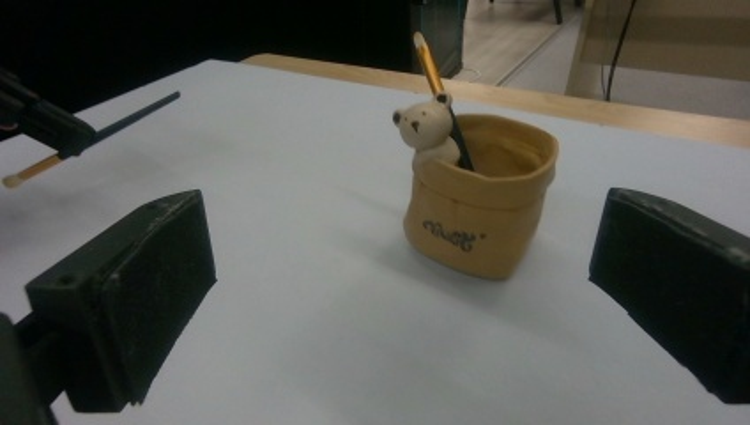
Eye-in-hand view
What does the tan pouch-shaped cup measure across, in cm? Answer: 7.4
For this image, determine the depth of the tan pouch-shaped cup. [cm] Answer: 20.8
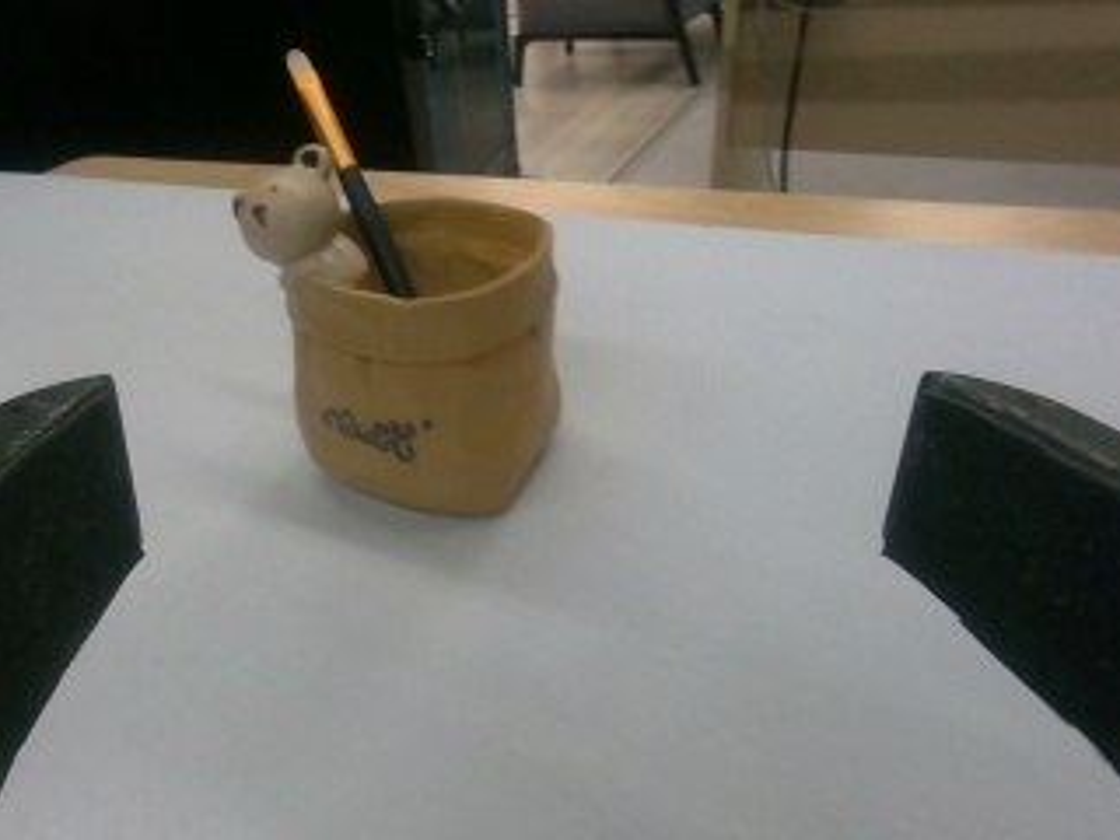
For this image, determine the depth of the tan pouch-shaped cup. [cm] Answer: 20.3
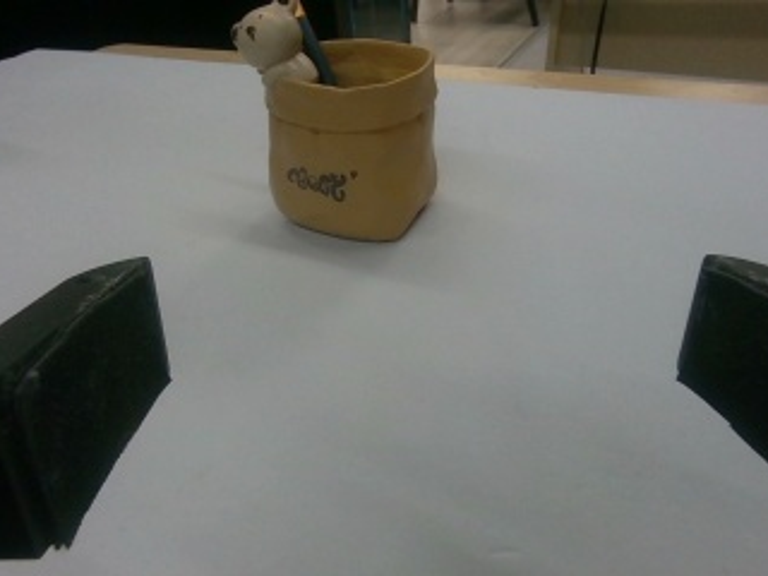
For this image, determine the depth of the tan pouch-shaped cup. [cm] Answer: 22.8
